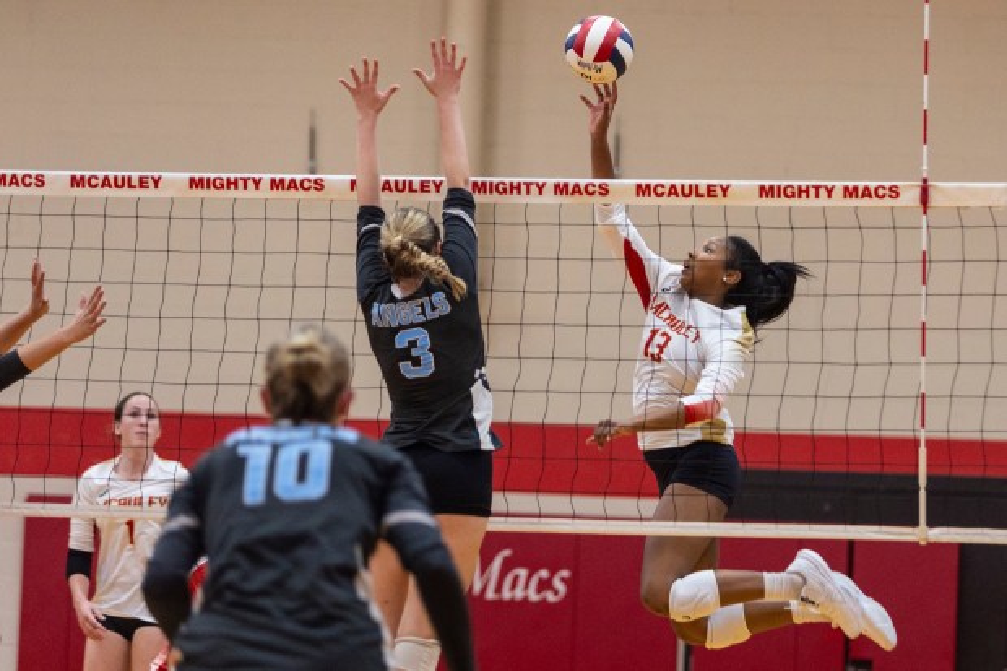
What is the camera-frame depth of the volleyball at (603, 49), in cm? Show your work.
Edge pixels: (563, 49), (634, 49)
Real span parallel to the image plane ≈ 30.5 cm
Span in the image = 634 - 563 = 71 px
Focal length ≈ 3310 px
Distance = focal length × real span / span in the image = 3310 × 30.5 / 71 = 1421.9 cm
